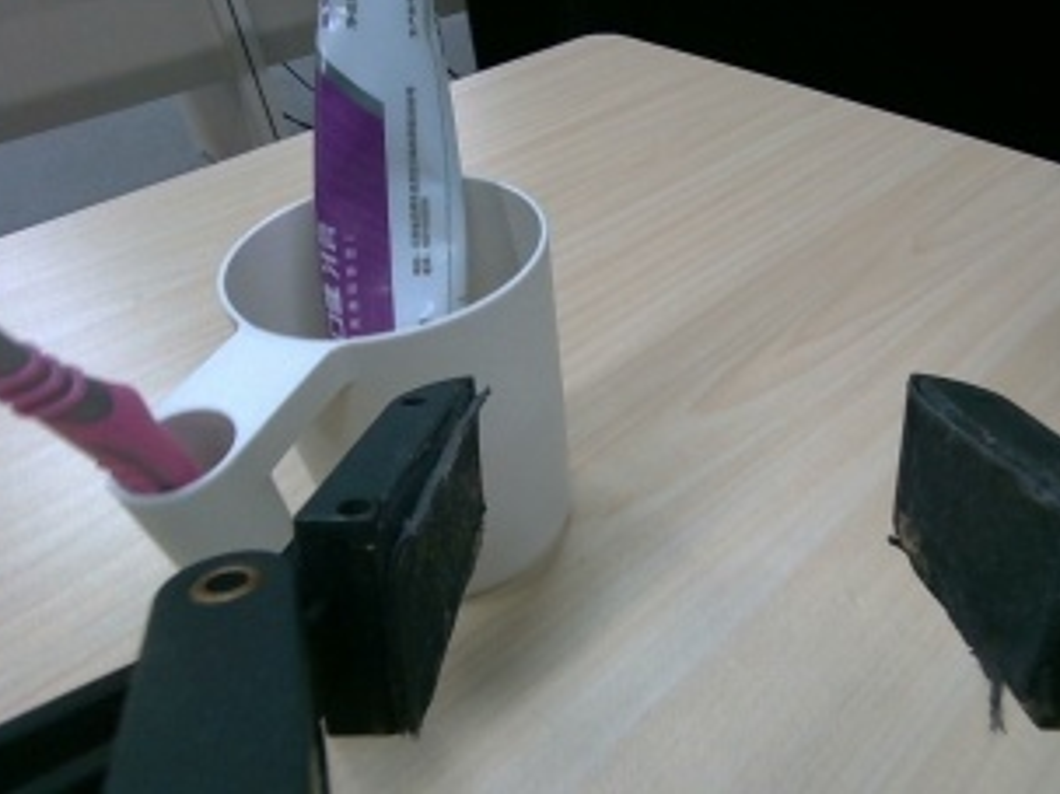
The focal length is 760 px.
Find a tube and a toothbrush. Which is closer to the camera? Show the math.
Tube: at (390, 148), depth ≈ 17.7 cm
Toothbrush: at (64, 403), depth ≈ 10.4 cm
Comparison: 10.4 < 17.7
Closer: toothbrush
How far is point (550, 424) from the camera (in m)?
0.198
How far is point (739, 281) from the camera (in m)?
0.337
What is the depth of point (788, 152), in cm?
43.2
